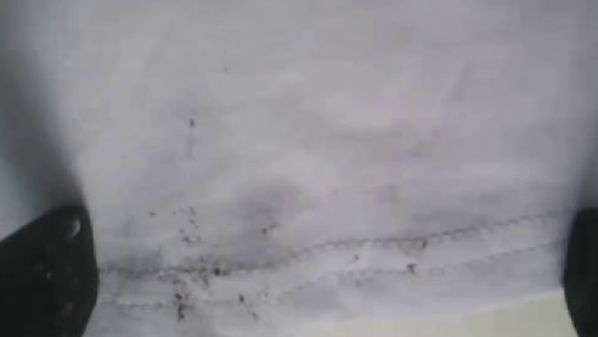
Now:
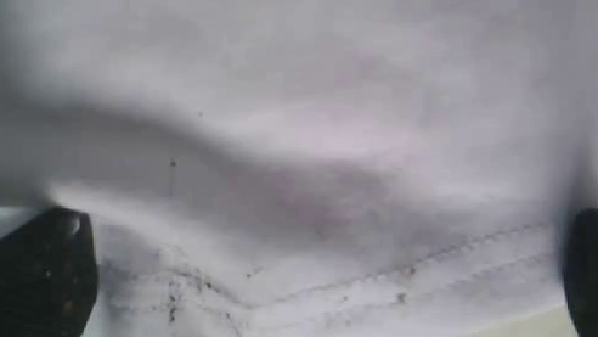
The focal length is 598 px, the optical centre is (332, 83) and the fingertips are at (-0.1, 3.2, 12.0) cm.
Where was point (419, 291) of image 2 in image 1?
[431, 264]
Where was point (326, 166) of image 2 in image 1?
[347, 134]
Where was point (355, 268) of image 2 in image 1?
[368, 230]
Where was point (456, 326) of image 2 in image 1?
[466, 303]
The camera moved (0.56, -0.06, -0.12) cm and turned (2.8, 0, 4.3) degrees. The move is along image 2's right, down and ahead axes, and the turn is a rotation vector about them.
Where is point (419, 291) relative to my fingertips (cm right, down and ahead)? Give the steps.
In image 1: (431, 264)
Lens distortion: small
Corrected for the turn = (431, 264) rotated by (-2.8, 0, -4.3) degrees = (447, 288)
Parallax in x = 447 − 419 = 28 px
Pixels from centre = 447 − 332 = 115 px
Depth = (focal length × move right − pixels from centre × move ahead) ÷ parallax = (598 × 0.56 − 115 × (-0.12)) ÷ 28 = (334.88 − (-13.8)) ÷ 28 = 348.68 ÷ 28 = 12.5 cm
Right of the camera = (x − centre x) × depth ÷ focal length = (419 − 332) × 12.5 ÷ 598 = 1.8 cm
Down from the camera = (y − centre y) × depth ÷ focal length = (291 − 83) × 12.5 ÷ 598 = 4.3 cm
Offset = (right, down, depth) − fingertips = (1.8, 4.3, 12.5) − (-0.1, 3.2, 12.0) = (1.9, 1.1, 0.5) cm
If I closed now, would that point be between the fingertips? maybe
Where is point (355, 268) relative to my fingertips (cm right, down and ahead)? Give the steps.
In image 1: (368, 230)
Lens distortion: small
Corrected for the turn = (368, 230) rotated by (-2.8, 0, -4.3) degrees = (381, 258)
Parallax in x = 381 − 355 = 26 px
Pixels from centre = 381 − 332 = 49 px
Depth = (focal length × move right − pixels from centre × move ahead) ÷ parallax = (598 × 0.56 − 49 × (-0.12)) ÷ 26 = (334.88 − (-5.88)) ÷ 26 = 340.76 ÷ 26 = 13.1 cm
Right of the camera = (x − centre x) × depth ÷ focal length = (355 − 332) × 13.1 ÷ 598 = 0.5 cm
Down from the camera = (y − centre y) × depth ÷ focal length = (268 − 83) × 13.1 ÷ 598 = 4.1 cm
Offset = (right, down, depth) − fingertips = (0.5, 4.1, 13.1) − (-0.1, 3.2, 12.0) = (0.6, 0.9, 1.1) cm
If I closed now, would that point be between the fingertips? maybe
